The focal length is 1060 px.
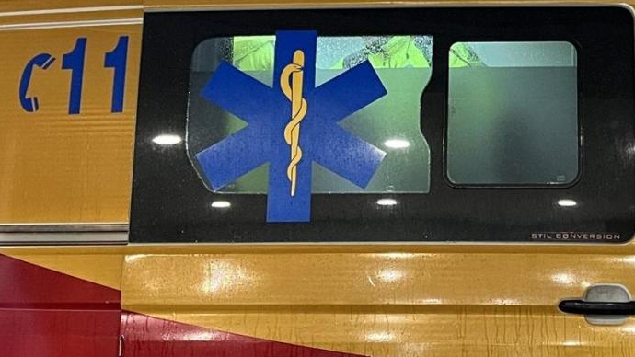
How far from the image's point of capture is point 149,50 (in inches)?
153

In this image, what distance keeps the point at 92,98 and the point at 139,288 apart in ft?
2.32

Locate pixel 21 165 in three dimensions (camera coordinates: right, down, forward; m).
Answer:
(-1.01, -0.05, 3.93)

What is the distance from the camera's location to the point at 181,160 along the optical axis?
379 centimetres

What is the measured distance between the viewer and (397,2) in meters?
3.70

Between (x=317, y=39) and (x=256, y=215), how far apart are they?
2.14ft

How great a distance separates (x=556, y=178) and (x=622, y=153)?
24 cm

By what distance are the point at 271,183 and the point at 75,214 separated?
2.25 ft

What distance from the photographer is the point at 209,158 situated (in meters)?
3.77

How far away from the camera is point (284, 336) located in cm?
358

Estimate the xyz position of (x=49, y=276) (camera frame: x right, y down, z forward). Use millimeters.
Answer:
(-890, 327, 3816)

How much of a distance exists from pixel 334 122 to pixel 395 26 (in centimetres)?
40

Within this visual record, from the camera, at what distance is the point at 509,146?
3532 mm

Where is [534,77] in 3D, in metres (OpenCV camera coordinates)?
(0.74, -0.35, 3.57)

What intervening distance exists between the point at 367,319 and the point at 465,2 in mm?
1137

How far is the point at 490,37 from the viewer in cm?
360

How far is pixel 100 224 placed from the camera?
381 centimetres

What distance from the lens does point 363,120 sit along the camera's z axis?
366 centimetres
